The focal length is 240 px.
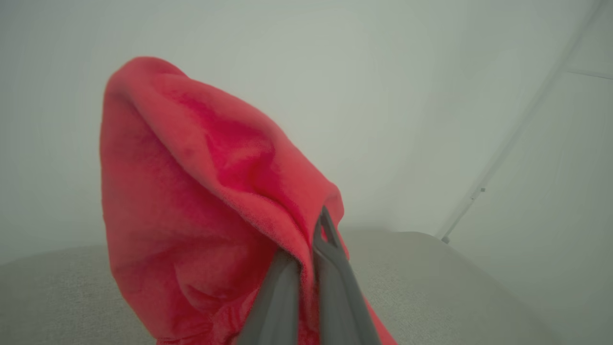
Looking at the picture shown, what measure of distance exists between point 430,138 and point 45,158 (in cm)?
80.0

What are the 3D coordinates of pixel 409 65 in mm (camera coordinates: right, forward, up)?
(226, 511, 275)

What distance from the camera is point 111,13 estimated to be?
10.67 inches

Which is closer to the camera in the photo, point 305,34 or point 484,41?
point 305,34

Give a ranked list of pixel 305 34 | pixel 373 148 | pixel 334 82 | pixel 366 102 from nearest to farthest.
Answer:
pixel 305 34, pixel 334 82, pixel 366 102, pixel 373 148

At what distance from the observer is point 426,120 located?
2.012 ft

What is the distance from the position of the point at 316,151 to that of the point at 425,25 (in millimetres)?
342

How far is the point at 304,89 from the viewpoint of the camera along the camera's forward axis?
1.481ft

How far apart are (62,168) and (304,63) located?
41.8 centimetres

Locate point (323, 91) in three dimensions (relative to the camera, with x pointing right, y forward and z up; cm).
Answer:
(3.5, 47.2, 20.0)

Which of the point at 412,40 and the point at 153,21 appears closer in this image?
the point at 153,21

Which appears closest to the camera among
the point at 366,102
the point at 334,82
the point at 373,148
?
the point at 334,82

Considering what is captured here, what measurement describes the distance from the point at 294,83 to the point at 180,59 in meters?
0.189

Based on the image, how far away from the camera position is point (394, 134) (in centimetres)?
60.6

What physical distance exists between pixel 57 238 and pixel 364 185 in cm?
65.9

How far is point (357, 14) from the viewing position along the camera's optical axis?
408mm

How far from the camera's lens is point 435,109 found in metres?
0.602

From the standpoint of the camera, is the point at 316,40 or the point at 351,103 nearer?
the point at 316,40

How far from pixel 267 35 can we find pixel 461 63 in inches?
18.70

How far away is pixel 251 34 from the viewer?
1.174ft

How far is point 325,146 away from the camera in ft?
1.819

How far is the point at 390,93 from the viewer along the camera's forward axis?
1.755 ft

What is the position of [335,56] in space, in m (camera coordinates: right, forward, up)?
(0.056, 0.440, 0.252)
